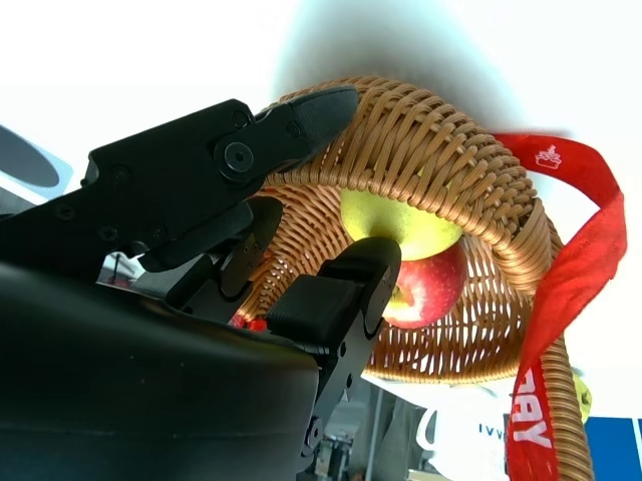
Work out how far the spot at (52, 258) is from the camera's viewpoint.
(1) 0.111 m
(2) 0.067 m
(2) 0.067 m

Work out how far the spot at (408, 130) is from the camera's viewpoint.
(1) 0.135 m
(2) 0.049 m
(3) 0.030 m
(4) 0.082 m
(1) 0.135 m

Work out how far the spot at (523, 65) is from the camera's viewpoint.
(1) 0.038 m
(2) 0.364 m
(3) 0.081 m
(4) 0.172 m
(4) 0.172 m

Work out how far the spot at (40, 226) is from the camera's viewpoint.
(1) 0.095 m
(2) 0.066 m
(2) 0.066 m

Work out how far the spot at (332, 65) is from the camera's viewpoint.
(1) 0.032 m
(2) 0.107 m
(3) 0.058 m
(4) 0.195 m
(4) 0.195 m

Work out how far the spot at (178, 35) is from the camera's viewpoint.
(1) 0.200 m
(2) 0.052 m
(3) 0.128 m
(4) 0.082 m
(1) 0.200 m

